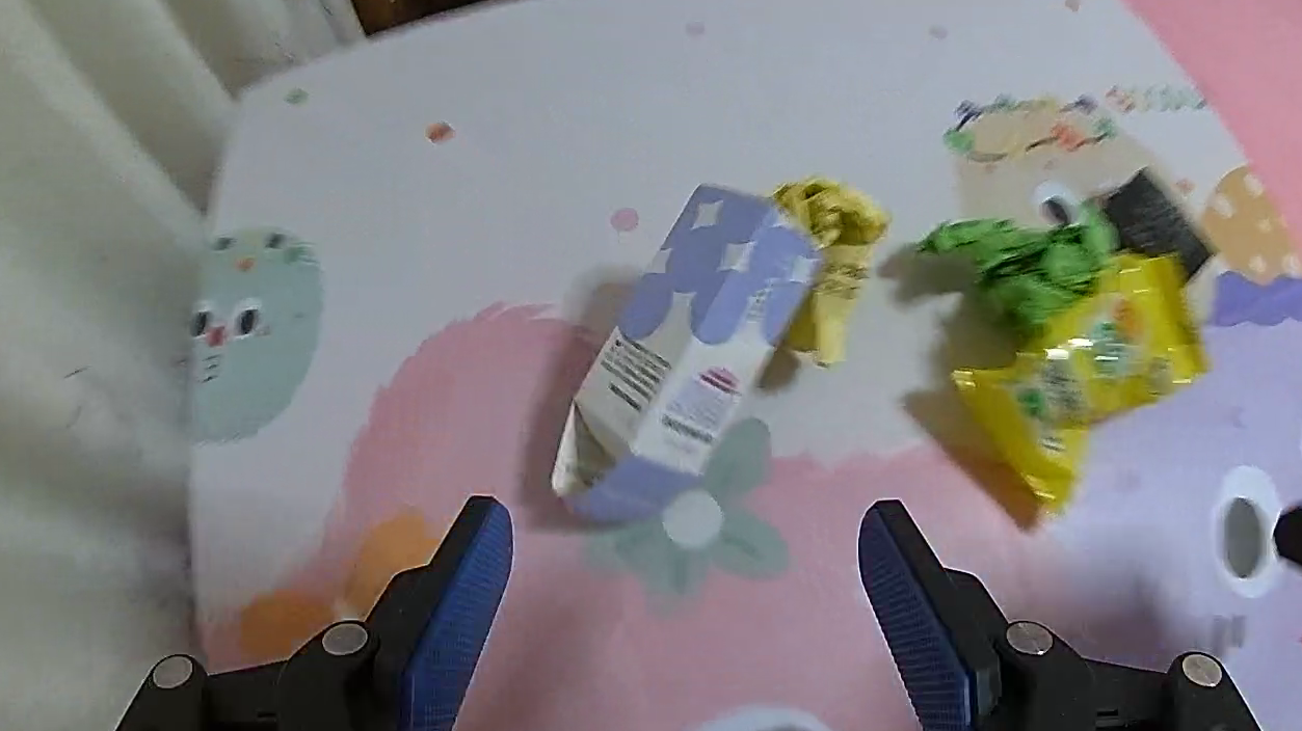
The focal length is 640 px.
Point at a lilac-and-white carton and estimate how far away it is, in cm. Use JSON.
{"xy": [689, 359], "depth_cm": 20.2}
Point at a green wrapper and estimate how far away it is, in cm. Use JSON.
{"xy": [1021, 261], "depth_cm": 24.5}
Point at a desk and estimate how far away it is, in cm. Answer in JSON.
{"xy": [471, 141], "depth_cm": 30.8}
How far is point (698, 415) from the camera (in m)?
0.21
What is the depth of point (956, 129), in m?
0.32
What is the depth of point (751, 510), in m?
0.24
